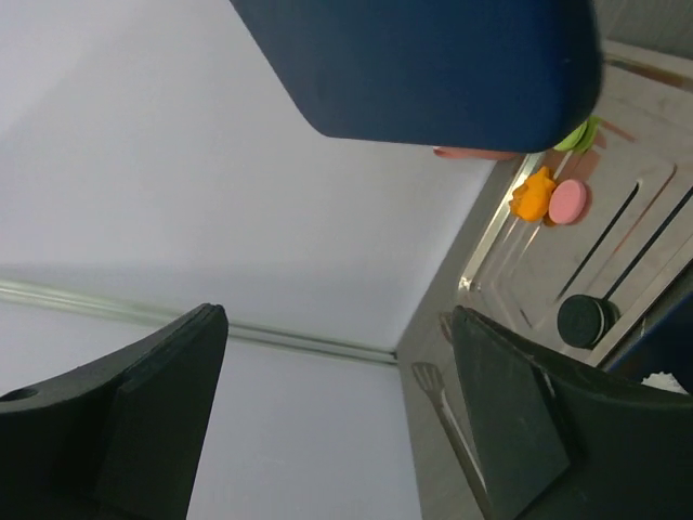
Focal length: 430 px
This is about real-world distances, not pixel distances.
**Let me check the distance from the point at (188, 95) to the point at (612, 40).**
0.494 meters.

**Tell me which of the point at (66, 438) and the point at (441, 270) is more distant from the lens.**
The point at (441, 270).

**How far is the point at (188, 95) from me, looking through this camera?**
0.566 meters.

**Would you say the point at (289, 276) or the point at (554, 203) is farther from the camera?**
The point at (289, 276).

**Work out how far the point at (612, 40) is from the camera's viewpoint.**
0.401 meters.

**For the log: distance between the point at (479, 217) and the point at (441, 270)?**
0.124 meters.

